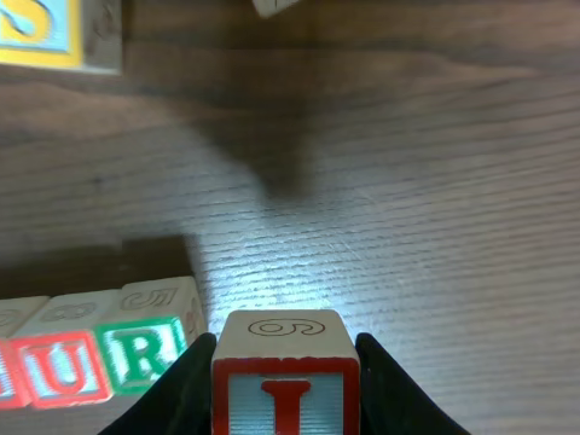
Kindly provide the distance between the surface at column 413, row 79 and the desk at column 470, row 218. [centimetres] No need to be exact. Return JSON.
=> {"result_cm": 6}
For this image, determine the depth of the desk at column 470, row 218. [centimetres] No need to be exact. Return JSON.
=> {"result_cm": 16}
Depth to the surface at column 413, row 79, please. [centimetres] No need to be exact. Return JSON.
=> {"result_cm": 14}
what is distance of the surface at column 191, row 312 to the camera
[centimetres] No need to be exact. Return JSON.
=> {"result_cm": 15}
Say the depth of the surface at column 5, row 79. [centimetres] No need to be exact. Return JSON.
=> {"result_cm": 13}
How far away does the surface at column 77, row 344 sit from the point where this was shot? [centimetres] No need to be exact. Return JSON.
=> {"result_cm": 13}
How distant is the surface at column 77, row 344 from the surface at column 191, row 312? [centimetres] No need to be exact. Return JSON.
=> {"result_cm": 4}
